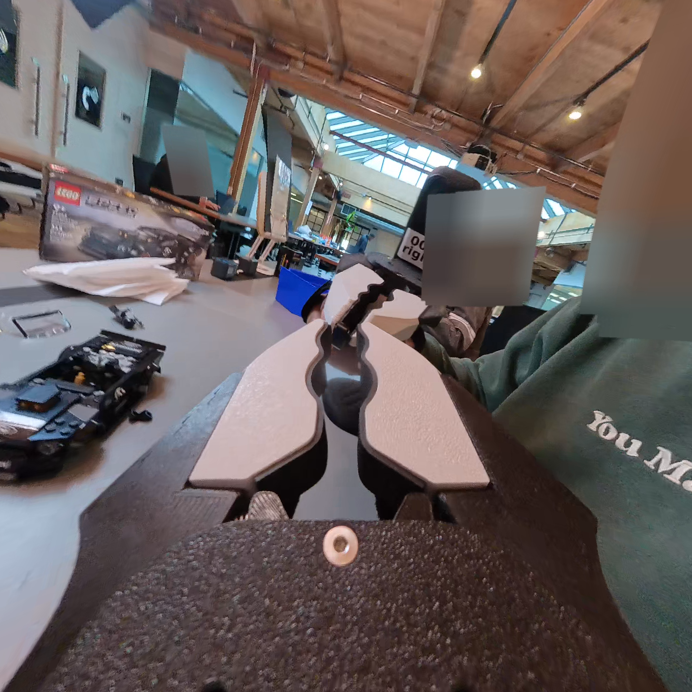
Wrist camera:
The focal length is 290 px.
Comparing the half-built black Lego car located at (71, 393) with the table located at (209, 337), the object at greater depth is the table.
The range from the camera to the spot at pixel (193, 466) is 2.6 inches.
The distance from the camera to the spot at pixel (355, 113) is 176.6 inches.
